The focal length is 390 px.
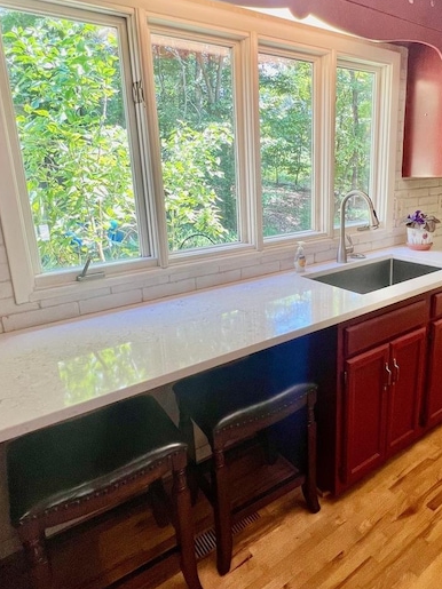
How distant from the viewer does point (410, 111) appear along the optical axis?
2349mm

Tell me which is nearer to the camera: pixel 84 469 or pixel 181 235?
pixel 84 469

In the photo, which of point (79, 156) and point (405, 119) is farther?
point (405, 119)

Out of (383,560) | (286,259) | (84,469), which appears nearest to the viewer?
(84,469)

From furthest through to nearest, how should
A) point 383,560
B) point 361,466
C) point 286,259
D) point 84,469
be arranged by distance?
point 286,259 > point 361,466 > point 383,560 > point 84,469

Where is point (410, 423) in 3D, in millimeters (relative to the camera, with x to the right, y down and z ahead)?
(987, 662, 1984)

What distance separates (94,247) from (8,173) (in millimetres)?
416

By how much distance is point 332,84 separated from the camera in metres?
2.08

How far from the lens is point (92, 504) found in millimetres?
1156

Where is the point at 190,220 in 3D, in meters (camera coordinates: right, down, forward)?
(-0.14, -0.37, 1.91)

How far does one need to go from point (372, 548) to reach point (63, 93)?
215 centimetres

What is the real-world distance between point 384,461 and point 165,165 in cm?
177

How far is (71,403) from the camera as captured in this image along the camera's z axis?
1104mm

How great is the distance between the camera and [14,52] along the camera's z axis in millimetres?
1426

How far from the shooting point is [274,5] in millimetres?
1431

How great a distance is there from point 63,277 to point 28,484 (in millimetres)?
750

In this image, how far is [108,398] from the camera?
1141 mm

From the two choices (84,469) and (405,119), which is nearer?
(84,469)

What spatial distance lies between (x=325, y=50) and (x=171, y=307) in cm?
162

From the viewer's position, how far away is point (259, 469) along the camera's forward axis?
2.10 metres

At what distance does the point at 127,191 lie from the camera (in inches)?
68.0

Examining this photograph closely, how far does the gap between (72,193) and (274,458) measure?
1.61 m

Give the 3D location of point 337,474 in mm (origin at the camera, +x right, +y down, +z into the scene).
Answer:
(529, 795, 1766)
